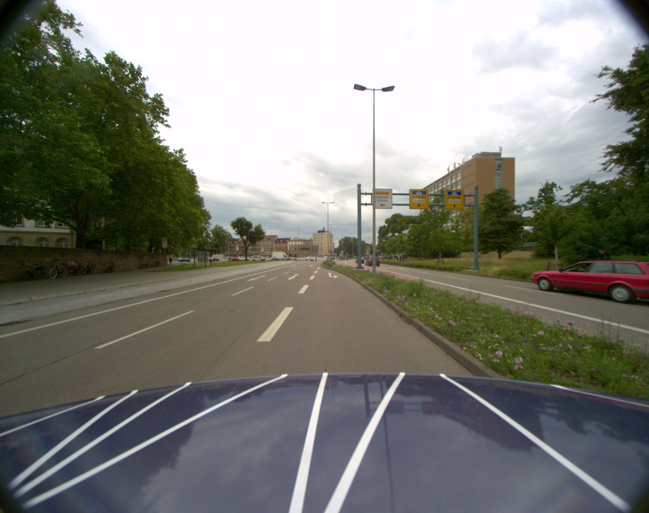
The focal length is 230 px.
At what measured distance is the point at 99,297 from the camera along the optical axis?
11.0 metres

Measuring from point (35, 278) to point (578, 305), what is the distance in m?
28.0

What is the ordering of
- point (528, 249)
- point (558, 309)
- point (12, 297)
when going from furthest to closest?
point (528, 249), point (12, 297), point (558, 309)

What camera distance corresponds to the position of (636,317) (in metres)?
6.25

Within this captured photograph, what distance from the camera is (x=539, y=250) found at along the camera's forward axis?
3574cm

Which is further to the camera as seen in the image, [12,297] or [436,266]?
[436,266]

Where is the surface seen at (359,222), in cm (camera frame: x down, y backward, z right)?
(-313, -1971, 290)

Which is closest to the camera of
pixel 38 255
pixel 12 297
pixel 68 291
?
pixel 12 297

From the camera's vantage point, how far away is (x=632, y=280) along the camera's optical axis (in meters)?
7.27

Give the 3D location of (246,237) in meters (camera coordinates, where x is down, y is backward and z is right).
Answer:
(-5.45, -56.75, -19.70)

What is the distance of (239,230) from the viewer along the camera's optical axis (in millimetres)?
53375

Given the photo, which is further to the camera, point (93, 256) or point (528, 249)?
point (528, 249)

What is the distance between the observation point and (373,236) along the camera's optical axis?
47.8ft

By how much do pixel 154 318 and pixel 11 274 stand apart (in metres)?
15.1

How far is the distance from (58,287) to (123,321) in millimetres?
10631

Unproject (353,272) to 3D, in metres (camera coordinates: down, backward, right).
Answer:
(1.15, -19.13, 2.35)

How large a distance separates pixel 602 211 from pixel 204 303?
32.2 metres

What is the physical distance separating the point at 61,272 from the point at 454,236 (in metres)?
57.5

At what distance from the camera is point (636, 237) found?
58.6ft

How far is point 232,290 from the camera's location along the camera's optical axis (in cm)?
1240

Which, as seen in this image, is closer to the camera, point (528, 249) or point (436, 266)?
point (436, 266)

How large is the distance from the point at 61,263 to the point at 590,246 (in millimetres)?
41740

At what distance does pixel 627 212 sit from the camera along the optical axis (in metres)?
19.9
